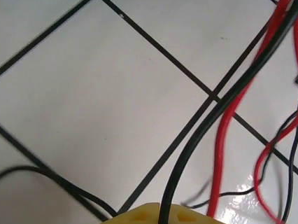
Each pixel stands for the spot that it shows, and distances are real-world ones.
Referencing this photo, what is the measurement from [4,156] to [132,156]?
0.07 m

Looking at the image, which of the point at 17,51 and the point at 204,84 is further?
the point at 204,84

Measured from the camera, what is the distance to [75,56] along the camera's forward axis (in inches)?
6.45

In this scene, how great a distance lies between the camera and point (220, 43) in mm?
191

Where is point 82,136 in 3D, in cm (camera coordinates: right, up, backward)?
(-3.6, -1.3, -15.4)

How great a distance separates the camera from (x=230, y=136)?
0.575 feet

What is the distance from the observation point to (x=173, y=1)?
7.50 inches

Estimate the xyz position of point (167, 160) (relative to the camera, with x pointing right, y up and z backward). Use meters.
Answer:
(0.011, -0.028, -0.162)

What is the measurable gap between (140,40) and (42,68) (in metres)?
0.06

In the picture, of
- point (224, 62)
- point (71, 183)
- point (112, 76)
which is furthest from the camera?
point (224, 62)

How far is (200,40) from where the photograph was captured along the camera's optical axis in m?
0.19

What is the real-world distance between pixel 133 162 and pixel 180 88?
5.5 centimetres

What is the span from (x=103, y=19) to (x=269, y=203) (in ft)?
0.51

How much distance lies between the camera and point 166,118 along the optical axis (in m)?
0.17

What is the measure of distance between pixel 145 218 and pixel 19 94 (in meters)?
0.11

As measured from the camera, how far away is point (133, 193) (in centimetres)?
15.2

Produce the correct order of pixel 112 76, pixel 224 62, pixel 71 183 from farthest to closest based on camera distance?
pixel 224 62 > pixel 112 76 > pixel 71 183

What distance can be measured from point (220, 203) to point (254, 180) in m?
0.03

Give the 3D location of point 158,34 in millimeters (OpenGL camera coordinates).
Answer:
(7, 50, -181)

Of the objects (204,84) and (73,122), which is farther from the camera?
(204,84)

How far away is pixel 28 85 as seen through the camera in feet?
0.50

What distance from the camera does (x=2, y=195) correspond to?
0.450ft
